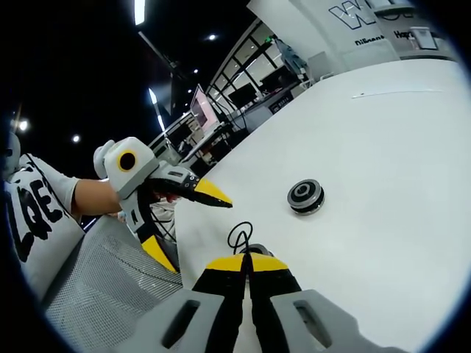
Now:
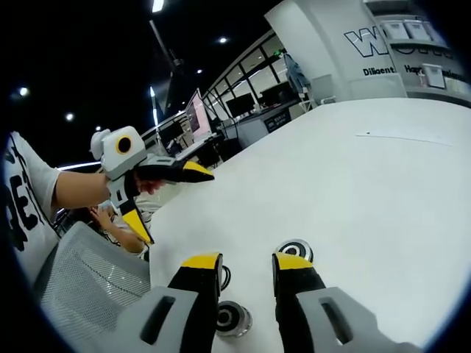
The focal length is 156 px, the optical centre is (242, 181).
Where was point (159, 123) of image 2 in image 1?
[166, 129]
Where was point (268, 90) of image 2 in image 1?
[268, 77]
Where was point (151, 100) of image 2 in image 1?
[153, 107]
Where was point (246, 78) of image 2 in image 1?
[244, 69]
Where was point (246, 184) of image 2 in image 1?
[258, 157]
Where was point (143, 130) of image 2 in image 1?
[151, 138]
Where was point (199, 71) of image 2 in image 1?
[196, 71]
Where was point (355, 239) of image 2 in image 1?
[359, 175]
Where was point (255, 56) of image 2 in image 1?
[247, 46]
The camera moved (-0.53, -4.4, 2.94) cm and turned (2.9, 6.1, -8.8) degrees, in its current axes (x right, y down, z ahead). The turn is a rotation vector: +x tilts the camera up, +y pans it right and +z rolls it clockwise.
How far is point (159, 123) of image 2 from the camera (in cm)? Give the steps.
In image 1: (166, 129)
Lens distortion: too large to triangulate
Depth ≈ 433.2 cm
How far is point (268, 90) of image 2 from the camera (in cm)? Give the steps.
In image 1: (268, 77)
Lens distortion: too large to triangulate
Depth ≈ 287.4 cm
